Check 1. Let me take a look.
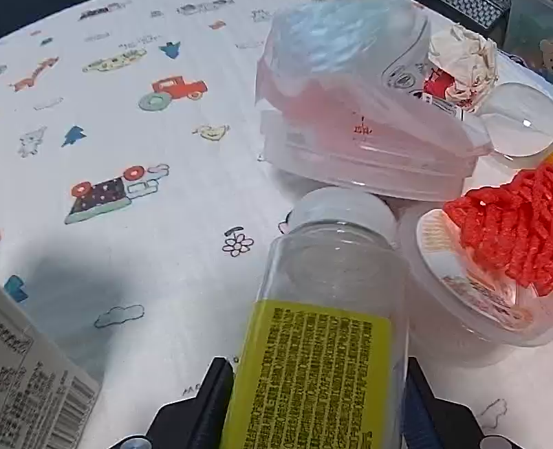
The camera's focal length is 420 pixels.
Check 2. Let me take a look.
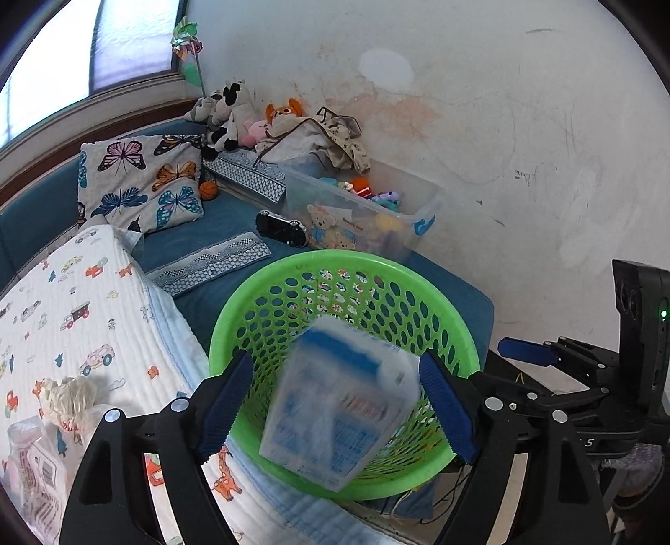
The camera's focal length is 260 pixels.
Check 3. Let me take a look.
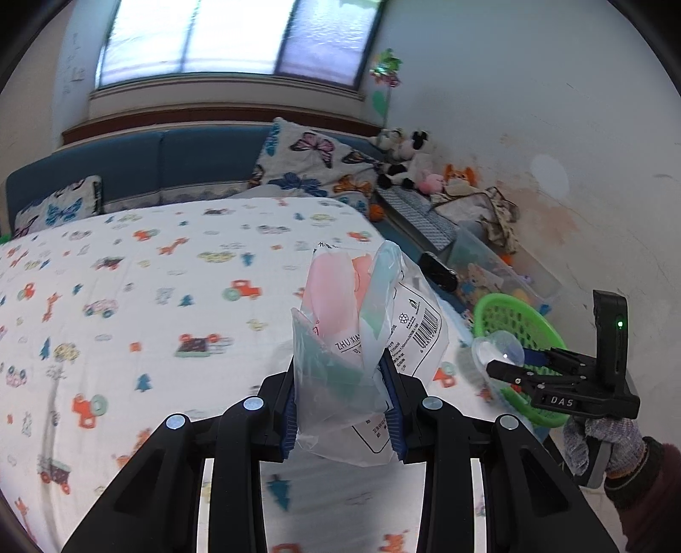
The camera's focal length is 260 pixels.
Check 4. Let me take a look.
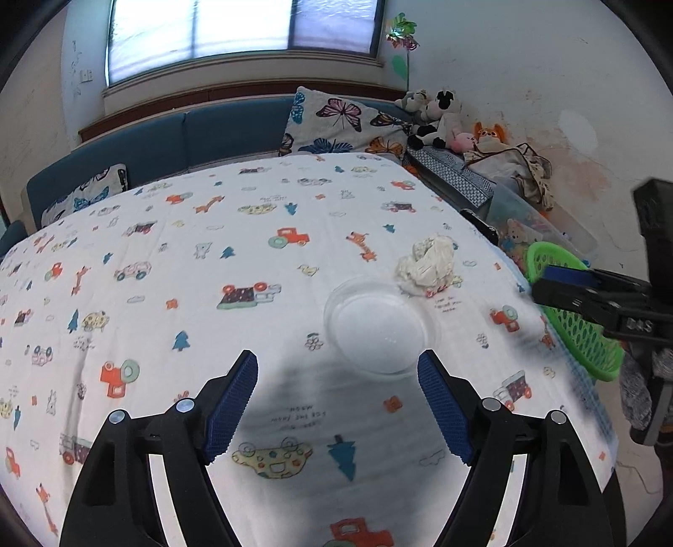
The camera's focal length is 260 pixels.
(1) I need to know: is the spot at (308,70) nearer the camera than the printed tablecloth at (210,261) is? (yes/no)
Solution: no
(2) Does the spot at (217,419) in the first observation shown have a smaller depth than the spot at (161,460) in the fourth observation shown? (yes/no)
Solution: yes
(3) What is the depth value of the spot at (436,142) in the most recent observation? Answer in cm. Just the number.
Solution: 104.6
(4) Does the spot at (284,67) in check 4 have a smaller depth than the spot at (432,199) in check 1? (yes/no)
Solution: no
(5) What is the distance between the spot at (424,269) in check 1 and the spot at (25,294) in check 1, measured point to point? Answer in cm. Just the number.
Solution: 16.8
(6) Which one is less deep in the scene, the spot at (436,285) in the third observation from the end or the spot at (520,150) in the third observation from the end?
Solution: spot at (520,150) in the third observation from the end
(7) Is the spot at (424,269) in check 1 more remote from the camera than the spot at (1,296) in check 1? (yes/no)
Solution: yes
